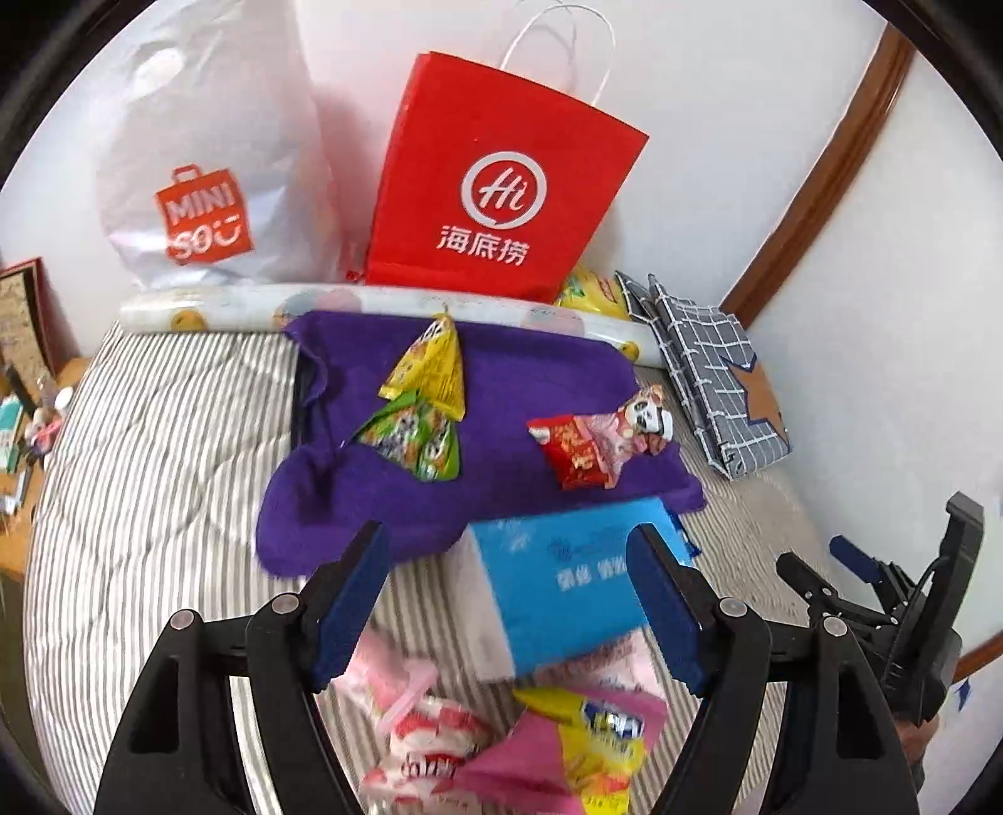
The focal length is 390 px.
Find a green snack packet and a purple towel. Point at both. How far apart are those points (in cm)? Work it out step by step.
Green snack packet: at (412, 434), depth ≈ 24.7 cm
Purple towel: at (520, 375), depth ≈ 38.6 cm
Difference in the image plane ≈ 9.3 cm
Depth difference = 38.6 - 24.7 = 13.9 cm
Straight-line distance = √(difference in the image plane² + depth difference²) = √(9.3² + 13.9²) = 16.7 cm
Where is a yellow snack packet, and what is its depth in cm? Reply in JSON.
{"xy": [430, 369], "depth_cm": 29.8}
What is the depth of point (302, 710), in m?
0.043
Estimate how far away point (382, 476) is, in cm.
25.9
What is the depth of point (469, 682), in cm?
19.3
